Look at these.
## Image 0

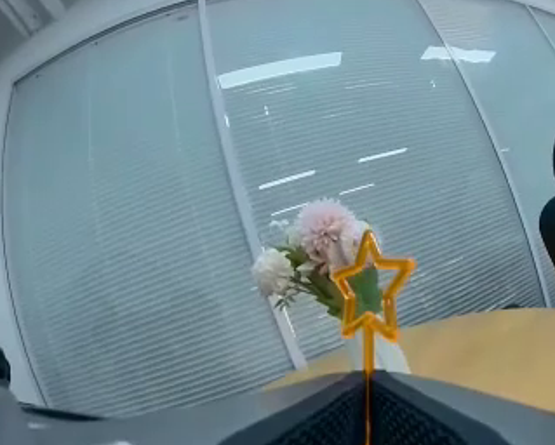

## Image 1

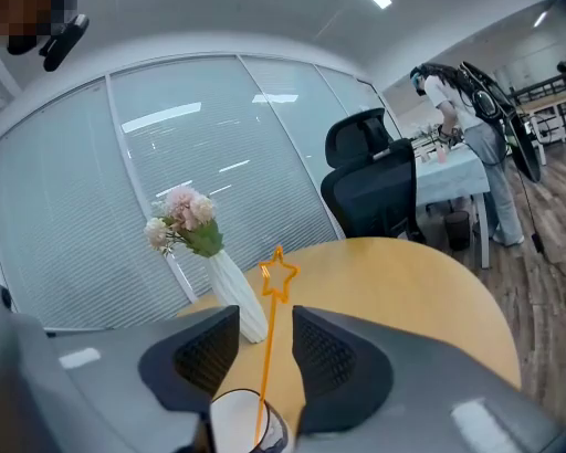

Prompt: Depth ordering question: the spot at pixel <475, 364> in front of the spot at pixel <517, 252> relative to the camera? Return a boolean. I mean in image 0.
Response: True

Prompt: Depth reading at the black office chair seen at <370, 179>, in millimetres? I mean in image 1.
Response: 610 millimetres.

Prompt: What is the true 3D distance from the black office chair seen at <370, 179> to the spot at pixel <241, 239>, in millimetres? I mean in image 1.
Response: 710 millimetres.

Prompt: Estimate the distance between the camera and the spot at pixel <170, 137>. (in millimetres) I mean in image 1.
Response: 771 millimetres.

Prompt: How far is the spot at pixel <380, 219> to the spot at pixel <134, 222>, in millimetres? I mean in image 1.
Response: 1155 millimetres.

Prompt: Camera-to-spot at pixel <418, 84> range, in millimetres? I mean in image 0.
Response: 958 millimetres.

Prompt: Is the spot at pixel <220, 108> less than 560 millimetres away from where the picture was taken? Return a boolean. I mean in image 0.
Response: False

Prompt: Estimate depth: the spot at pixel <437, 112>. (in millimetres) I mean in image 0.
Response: 929 millimetres.

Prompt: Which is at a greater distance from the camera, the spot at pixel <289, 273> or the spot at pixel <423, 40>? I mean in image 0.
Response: The spot at pixel <423, 40>.

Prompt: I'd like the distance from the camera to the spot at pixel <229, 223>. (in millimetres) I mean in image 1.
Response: 903 millimetres.

